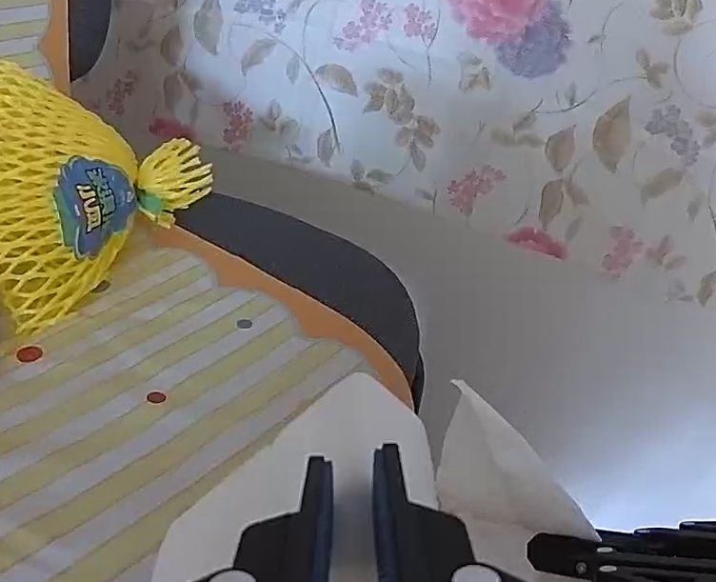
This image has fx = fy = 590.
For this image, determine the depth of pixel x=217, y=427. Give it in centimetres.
Estimated at 26.6 cm.
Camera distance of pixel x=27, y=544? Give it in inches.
It's 7.2 in away.
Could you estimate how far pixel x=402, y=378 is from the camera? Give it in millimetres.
Estimated at 341 mm.
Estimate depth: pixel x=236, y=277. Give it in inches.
It's 14.8 in away.
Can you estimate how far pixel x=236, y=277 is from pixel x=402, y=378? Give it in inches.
Close to 5.0 in.
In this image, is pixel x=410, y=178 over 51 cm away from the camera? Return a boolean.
True
